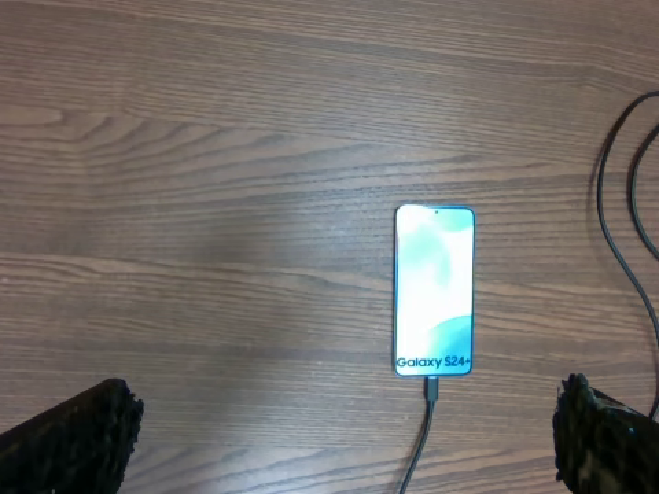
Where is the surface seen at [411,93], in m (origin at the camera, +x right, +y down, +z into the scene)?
(0.077, -0.144, 0.416)

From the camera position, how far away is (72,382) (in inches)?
15.36

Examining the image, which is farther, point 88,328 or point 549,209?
point 549,209

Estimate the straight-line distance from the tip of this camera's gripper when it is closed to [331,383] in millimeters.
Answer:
328

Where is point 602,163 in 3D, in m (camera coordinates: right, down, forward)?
(0.274, -0.084, 0.432)

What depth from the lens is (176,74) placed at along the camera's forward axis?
0.397 metres

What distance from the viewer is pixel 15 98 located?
15.22 inches

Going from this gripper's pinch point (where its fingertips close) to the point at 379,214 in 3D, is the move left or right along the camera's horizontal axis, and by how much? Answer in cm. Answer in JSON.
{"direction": "right", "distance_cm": 4.3}

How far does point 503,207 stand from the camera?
42.4cm

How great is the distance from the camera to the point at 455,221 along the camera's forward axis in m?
0.411

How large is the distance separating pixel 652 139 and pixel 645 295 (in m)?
0.161

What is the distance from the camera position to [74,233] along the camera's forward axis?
39.0cm

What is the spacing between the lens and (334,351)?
41.0 cm

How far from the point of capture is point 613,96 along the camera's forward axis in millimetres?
435

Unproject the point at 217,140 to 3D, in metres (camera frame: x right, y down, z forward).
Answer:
(-0.098, -0.094, 0.400)

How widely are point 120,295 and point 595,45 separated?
0.513 meters

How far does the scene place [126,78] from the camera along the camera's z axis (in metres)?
0.394

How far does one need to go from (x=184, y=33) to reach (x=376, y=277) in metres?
0.277

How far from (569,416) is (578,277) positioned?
39.3cm

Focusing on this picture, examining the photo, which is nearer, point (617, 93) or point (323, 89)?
point (323, 89)

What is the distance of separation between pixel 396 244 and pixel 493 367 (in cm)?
15.4

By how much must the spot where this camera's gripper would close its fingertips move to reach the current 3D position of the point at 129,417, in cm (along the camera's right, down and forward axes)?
(-4.7, 0.3, 0.2)

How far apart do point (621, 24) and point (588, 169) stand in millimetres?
155

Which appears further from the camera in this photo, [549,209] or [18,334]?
[549,209]

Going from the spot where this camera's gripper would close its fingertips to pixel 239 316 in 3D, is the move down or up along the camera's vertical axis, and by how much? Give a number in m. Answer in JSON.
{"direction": "down", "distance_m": 0.028}
